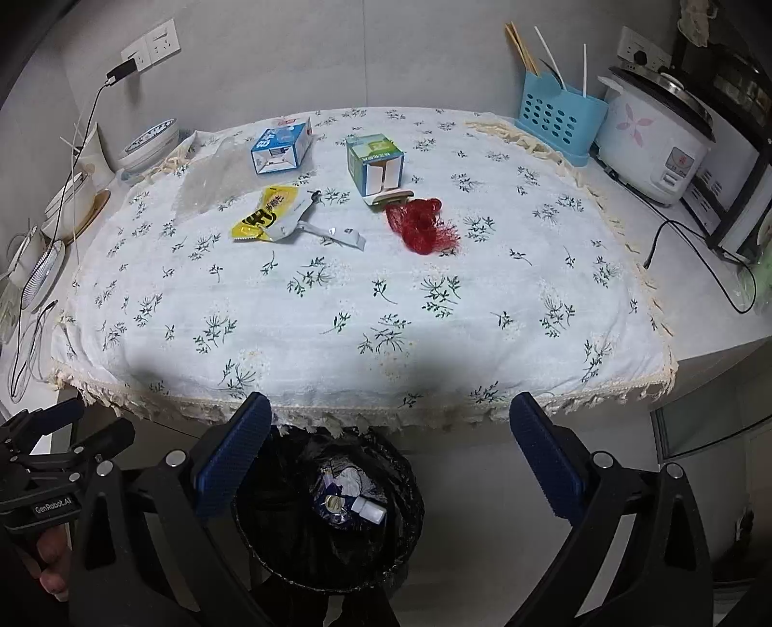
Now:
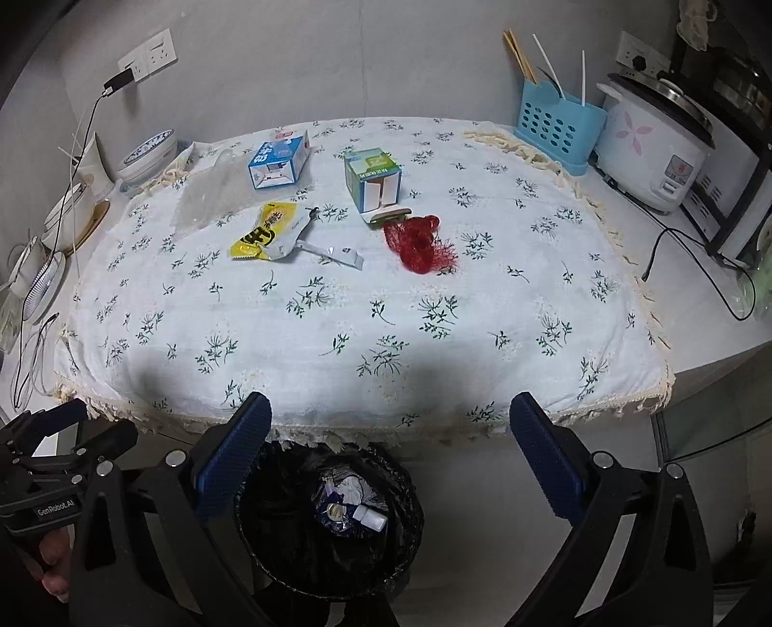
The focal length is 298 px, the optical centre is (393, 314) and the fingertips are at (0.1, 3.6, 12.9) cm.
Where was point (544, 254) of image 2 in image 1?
[546, 239]
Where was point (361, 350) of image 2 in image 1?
[362, 329]
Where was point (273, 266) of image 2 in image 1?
[275, 247]
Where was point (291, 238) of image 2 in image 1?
[292, 219]
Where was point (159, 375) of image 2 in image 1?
[157, 357]
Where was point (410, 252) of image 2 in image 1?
[412, 232]
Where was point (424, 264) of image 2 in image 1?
[426, 244]
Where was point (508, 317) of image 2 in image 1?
[511, 298]
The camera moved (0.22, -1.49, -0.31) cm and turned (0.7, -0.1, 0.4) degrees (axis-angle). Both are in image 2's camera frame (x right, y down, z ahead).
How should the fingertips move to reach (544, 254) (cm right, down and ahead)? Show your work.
Same point in image 1: (546, 239)
Lens distortion: too large to triangulate
Depth by eye ≈ 30.1 cm
Right of the camera ≈ 17.1 cm
Down from the camera ≈ -6.8 cm
From the fingertips = (right, down, depth) - fingertips = (17.1, -6.8, 30.1) - (0.1, 3.6, 12.9) = (17.0, -10.4, 17.2) cm
Would the fingertips close on that exact spot? no
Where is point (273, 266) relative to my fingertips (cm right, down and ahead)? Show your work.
Same point in image 1: (275, 247)
Lens distortion: too large to triangulate
Depth by eye ≈ 29.3 cm
Right of the camera ≈ -12.6 cm
Down from the camera ≈ -5.1 cm
From the fingertips = (right, down, depth) - fingertips = (-12.6, -5.1, 29.3) - (0.1, 3.6, 12.9) = (-12.7, -8.7, 16.4) cm
Would the fingertips close on that exact spot? no
